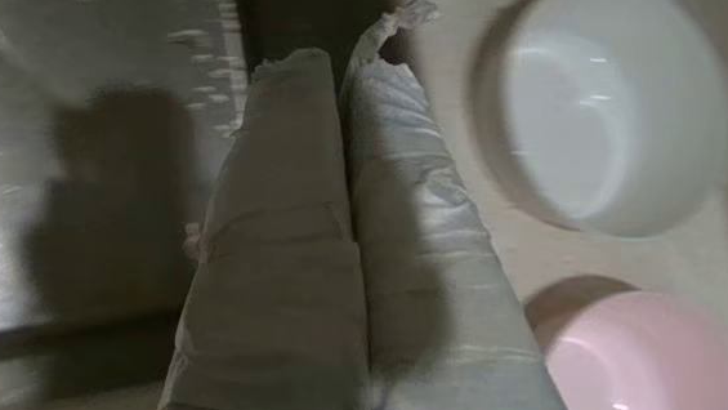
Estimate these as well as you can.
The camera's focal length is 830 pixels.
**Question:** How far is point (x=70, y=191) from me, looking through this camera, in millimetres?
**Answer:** Its depth is about 530 mm.

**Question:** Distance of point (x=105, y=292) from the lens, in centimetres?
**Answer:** Maybe 52.4 cm.

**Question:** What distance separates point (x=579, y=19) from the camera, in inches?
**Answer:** It's 16.4 in away.

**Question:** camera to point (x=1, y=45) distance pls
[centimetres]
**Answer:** Close to 52.8 cm.

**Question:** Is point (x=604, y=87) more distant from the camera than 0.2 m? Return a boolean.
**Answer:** True

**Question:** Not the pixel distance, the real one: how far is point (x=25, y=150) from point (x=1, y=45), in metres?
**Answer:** My estimate is 0.075 m.

